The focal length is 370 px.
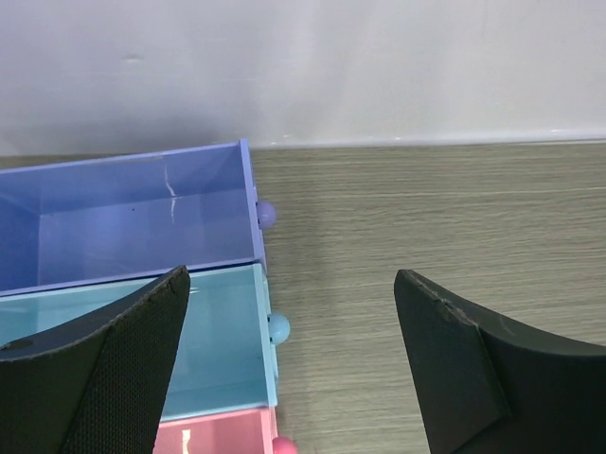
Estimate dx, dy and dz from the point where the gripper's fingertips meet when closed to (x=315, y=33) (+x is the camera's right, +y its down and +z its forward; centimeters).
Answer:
(1.0, -11.9, 4.1)

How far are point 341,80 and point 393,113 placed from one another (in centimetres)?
5.8

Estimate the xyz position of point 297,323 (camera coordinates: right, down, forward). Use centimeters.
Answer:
(-0.4, 6.9, 27.3)

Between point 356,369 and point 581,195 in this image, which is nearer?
point 356,369

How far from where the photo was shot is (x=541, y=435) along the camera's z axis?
6.6 cm

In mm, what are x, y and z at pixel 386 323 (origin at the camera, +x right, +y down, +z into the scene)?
(62, 71, 277)

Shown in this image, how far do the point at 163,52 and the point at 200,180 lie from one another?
0.09 m

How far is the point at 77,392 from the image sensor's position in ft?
0.24

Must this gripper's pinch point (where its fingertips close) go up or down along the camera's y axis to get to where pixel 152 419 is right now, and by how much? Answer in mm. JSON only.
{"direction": "down", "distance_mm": 39}

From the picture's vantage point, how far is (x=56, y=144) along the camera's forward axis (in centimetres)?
28.1

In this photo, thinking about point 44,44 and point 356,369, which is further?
point 356,369

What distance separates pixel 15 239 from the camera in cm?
25.4

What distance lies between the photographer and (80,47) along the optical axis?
18.9cm

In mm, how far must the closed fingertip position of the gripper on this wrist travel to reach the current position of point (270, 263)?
135

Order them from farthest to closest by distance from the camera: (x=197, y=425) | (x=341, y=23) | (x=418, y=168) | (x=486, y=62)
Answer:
(x=418, y=168) → (x=197, y=425) → (x=486, y=62) → (x=341, y=23)

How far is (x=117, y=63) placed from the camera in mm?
202

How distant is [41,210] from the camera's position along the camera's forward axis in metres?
0.27

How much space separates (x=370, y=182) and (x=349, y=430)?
0.609ft

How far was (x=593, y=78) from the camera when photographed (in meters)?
0.24

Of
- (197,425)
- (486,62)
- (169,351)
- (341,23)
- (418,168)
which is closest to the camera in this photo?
(169,351)

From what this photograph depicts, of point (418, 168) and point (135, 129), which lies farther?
point (418, 168)

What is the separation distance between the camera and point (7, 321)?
0.23 meters

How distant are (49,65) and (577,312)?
0.39 metres

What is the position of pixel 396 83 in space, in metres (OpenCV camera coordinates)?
(0.058, -0.092, 0.233)

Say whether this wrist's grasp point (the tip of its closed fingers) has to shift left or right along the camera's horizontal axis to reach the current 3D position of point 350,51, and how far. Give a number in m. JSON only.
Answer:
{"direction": "right", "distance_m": 0.029}

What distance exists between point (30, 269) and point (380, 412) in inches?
10.67

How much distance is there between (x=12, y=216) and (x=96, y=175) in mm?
69
